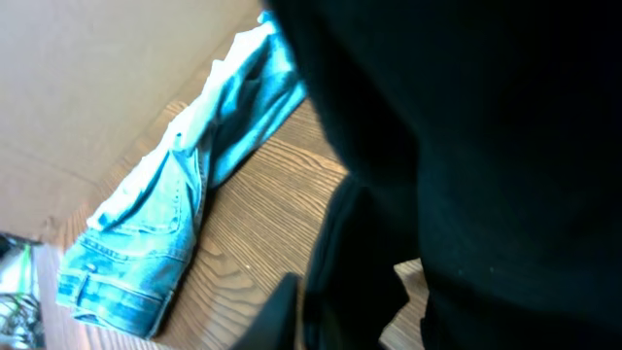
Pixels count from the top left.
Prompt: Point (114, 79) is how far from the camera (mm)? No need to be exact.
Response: 673 mm.

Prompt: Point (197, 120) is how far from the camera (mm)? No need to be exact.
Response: 408 mm.

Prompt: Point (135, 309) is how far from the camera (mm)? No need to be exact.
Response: 333 mm.

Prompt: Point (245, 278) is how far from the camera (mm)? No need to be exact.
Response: 338 mm.

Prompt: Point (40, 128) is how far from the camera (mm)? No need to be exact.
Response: 628 mm.

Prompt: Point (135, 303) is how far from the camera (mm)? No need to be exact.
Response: 335 mm.

